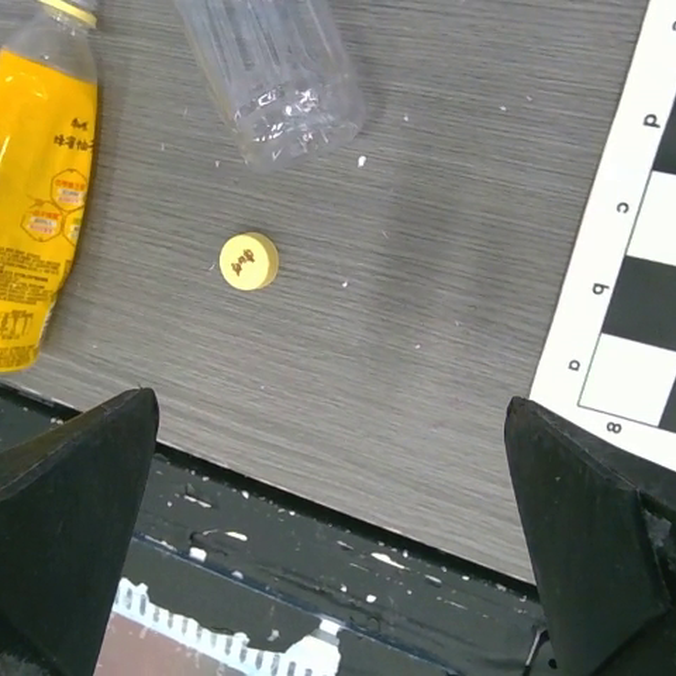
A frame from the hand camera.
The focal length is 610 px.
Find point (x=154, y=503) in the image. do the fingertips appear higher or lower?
higher
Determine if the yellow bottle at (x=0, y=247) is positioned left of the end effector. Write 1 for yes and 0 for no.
1
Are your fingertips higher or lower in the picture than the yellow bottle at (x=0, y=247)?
lower
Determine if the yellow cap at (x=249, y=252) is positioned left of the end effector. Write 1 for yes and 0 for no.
1
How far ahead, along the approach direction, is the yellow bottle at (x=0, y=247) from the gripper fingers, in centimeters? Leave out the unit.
16.2
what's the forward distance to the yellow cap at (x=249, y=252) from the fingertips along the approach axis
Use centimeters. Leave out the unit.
15.6
